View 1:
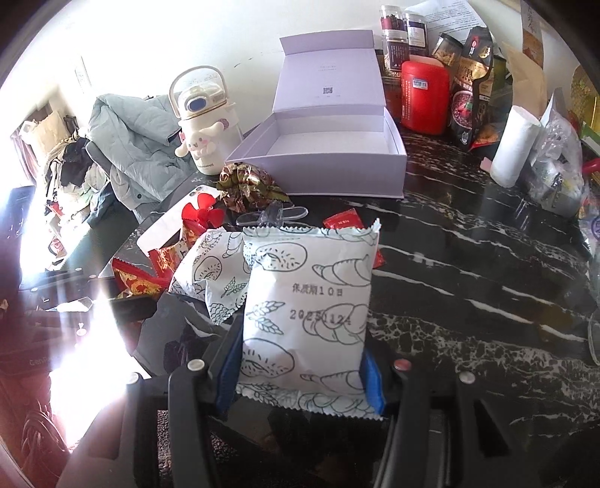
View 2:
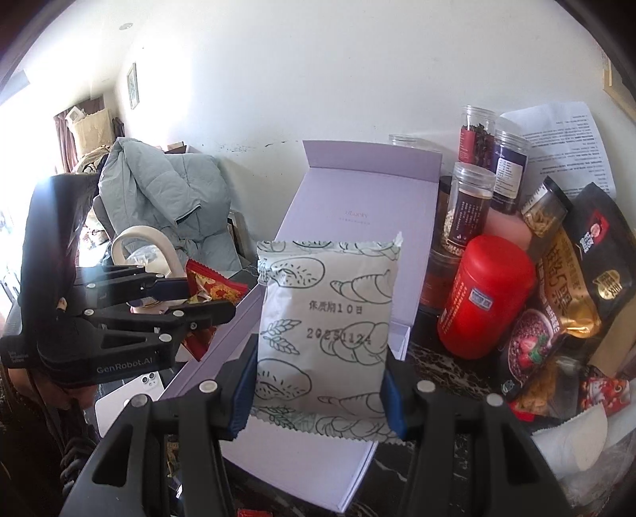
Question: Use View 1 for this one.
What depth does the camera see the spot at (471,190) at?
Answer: 9.8 inches

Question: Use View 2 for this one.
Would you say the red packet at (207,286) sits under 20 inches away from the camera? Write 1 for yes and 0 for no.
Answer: 1

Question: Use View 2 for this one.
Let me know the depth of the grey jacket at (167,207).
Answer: 26.3 inches

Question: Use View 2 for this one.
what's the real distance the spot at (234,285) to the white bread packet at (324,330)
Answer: 4.6 inches

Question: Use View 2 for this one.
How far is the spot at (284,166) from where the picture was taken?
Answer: 25.4 inches

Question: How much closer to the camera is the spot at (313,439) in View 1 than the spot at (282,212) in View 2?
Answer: 25.1 inches

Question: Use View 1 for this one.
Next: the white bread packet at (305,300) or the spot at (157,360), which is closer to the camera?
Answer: the white bread packet at (305,300)

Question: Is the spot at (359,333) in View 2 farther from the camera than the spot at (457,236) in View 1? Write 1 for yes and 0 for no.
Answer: 0

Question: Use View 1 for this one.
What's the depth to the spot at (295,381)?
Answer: 3.3 inches

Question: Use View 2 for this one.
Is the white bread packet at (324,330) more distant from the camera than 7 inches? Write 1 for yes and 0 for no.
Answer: 0

